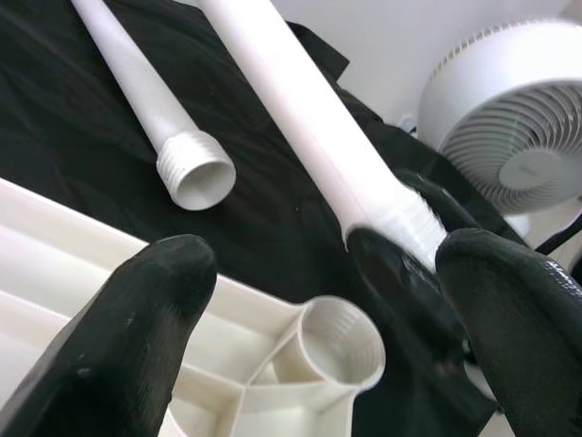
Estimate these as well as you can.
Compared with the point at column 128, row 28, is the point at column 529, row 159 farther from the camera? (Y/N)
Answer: Y.
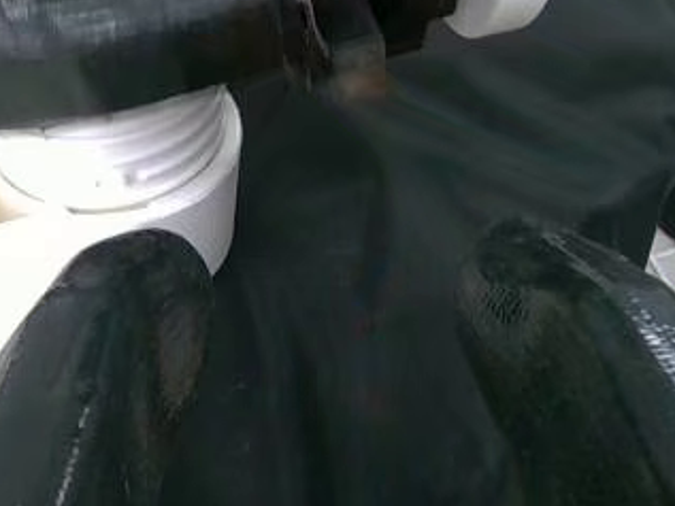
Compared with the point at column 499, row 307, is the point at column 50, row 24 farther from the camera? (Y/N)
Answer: Y.
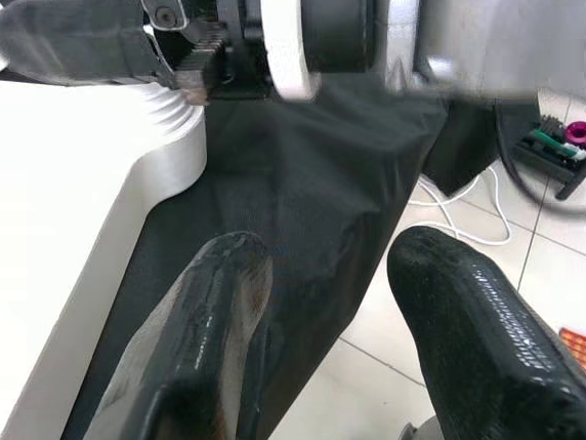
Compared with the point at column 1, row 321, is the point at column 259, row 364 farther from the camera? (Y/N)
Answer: Y.
